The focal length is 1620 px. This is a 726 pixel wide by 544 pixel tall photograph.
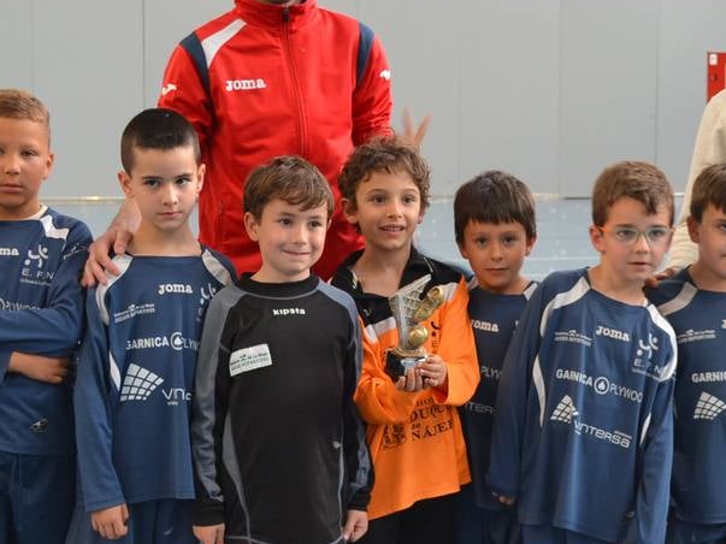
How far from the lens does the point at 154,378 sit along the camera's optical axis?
374 centimetres

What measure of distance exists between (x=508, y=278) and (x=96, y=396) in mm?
1062

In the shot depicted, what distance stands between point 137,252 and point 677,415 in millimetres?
1349

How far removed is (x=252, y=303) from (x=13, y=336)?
0.55m

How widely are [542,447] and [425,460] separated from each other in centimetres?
31

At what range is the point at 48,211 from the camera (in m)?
4.13

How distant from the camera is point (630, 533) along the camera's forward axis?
12.2 ft

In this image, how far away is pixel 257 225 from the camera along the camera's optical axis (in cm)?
382

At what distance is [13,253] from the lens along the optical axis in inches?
152

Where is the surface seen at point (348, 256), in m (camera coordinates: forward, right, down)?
(4.21, -0.04, -0.04)

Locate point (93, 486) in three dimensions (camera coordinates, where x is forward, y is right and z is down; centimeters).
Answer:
(367, -60, 48)

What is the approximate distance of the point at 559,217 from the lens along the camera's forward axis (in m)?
18.7

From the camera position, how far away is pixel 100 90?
2046cm

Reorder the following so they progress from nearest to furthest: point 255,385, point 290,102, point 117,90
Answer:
1. point 255,385
2. point 290,102
3. point 117,90

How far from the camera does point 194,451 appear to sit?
370cm

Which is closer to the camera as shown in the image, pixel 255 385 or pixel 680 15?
pixel 255 385

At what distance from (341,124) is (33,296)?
3.34 feet

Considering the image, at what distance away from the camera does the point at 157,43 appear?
2047cm

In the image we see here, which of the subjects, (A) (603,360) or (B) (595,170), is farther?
(B) (595,170)

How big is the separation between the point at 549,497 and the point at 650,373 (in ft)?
1.24

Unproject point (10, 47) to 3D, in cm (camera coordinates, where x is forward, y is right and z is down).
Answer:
(2016, -428, -272)

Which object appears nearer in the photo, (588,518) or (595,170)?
(588,518)

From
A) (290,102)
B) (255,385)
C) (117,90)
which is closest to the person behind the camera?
(255,385)
